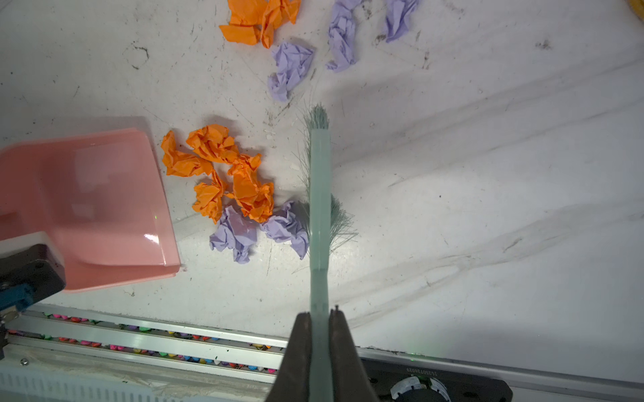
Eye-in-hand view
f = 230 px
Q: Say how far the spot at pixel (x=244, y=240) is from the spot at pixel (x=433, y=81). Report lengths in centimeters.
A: About 22.0 cm
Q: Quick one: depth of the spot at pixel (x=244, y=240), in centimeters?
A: About 21.6 cm
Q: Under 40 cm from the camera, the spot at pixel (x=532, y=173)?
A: Yep
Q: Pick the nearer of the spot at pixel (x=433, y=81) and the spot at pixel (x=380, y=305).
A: The spot at pixel (x=433, y=81)
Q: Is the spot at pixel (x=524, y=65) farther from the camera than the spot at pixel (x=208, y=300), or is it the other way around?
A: The spot at pixel (x=208, y=300)
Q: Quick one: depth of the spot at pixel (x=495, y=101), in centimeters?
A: About 20.1 cm
